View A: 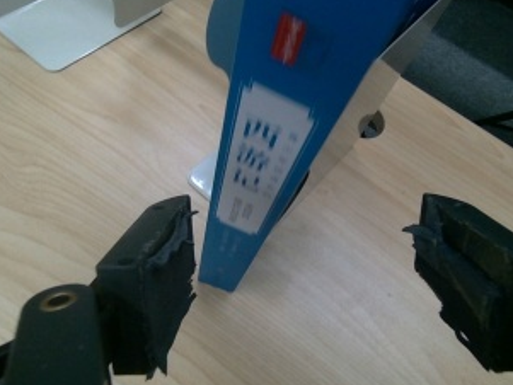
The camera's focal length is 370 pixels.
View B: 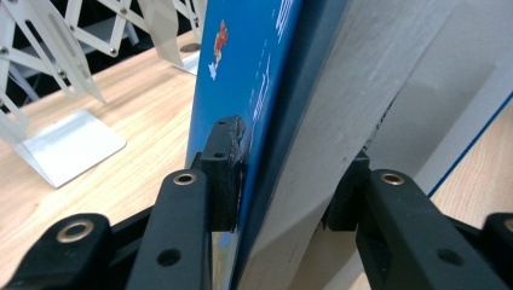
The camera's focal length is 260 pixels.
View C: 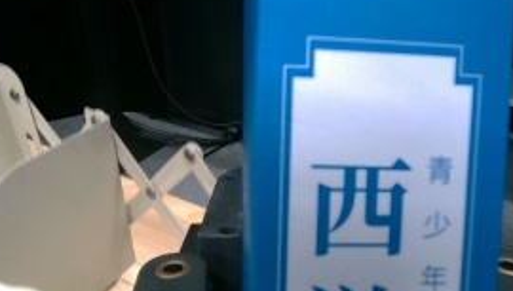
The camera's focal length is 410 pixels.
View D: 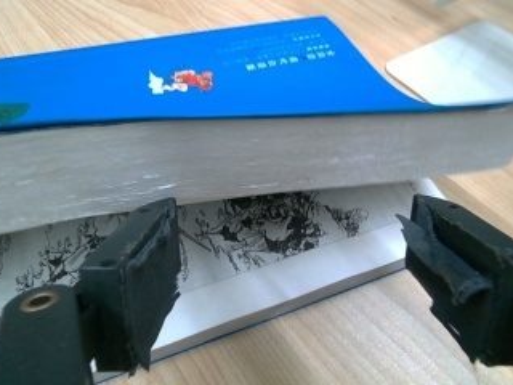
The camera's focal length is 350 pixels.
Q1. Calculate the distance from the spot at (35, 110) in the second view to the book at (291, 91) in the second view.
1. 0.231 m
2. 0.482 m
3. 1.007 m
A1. 2. 0.482 m

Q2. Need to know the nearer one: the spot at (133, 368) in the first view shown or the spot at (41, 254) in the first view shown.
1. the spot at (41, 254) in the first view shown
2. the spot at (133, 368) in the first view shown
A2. 2. the spot at (133, 368) in the first view shown

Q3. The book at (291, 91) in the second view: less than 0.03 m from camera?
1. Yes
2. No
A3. 2. No

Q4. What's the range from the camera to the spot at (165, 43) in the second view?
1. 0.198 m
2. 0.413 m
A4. 2. 0.413 m

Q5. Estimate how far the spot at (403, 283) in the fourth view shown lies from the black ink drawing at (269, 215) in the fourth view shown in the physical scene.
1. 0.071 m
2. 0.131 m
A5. 1. 0.071 m

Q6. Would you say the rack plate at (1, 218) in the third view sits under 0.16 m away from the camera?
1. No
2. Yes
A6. 1. No

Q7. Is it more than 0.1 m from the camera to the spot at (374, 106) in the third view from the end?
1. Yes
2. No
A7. 2. No

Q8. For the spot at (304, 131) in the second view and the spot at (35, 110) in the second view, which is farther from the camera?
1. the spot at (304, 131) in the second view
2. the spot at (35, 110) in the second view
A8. 2. the spot at (35, 110) in the second view

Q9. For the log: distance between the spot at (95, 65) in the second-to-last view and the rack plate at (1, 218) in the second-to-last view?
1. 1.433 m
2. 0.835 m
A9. 1. 1.433 m

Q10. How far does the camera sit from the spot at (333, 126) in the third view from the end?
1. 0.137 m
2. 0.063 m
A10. 2. 0.063 m

